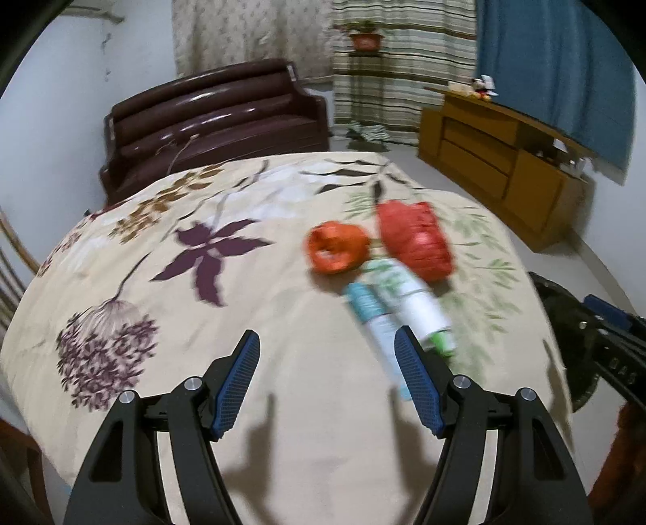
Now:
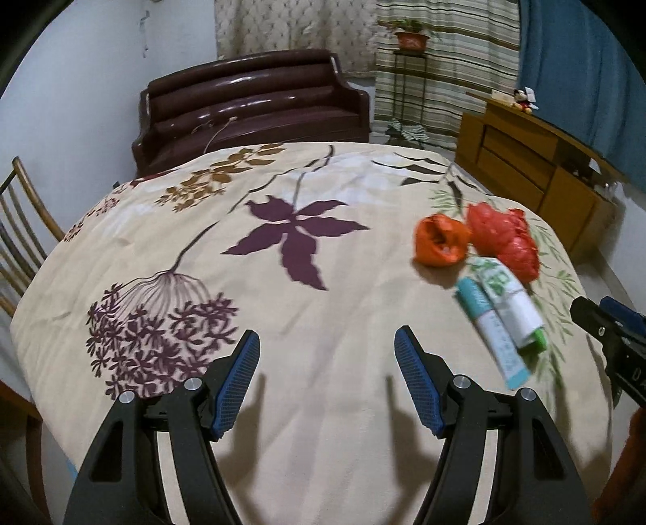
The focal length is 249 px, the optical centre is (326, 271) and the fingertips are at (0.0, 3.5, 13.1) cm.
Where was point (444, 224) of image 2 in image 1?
[329, 231]
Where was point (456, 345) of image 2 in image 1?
[342, 354]
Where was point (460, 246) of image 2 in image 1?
[351, 251]
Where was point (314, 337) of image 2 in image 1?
[209, 349]
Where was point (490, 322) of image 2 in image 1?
[379, 328]
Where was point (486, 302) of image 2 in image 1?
[377, 307]
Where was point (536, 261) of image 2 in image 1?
[447, 255]
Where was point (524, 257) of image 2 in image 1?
[428, 253]
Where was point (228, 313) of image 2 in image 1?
[151, 331]
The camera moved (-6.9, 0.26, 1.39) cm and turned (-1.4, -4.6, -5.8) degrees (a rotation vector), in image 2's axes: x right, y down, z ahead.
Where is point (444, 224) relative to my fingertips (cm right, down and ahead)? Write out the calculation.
Match in image 1: (329, 231)
Lens distortion: too large to triangulate
Estimated depth ≈ 17.3 cm
Right of the camera ≈ 9.0 cm
Down from the camera ≈ -3.6 cm
Offset = (right, down, depth) - fingertips = (9.0, -3.6, 17.3) - (0.0, 3.5, 13.1) = (9.0, -7.1, 4.2) cm
Between the fingers? no
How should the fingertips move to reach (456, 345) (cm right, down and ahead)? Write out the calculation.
Match in image 1: (342, 354)
Lens distortion: too large to triangulate
Estimated depth ≈ 14.4 cm
Right of the camera ≈ 8.6 cm
Down from the camera ≈ 4.9 cm
Offset = (right, down, depth) - fingertips = (8.6, 4.9, 14.4) - (0.0, 3.5, 13.1) = (8.6, 1.4, 1.3) cm
Between the fingers? no
